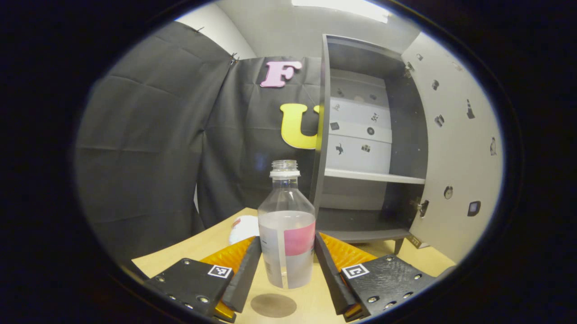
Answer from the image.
Operator: Find the depth of the wooden table at (189, 252). A rough figure will do. Tell me briefly.
Robot: Roughly 0.31 m.
Operator: Need depth of pixel (213, 89) from the camera. A rough figure will do. Answer in a sentence.
Robot: I'd estimate 0.89 m.
Operator: Estimate the distance that separates pixel (213, 89) and the wooden table at (189, 252). A rough figure will do. Answer in a sentence.
Robot: They're about 1.19 m apart.
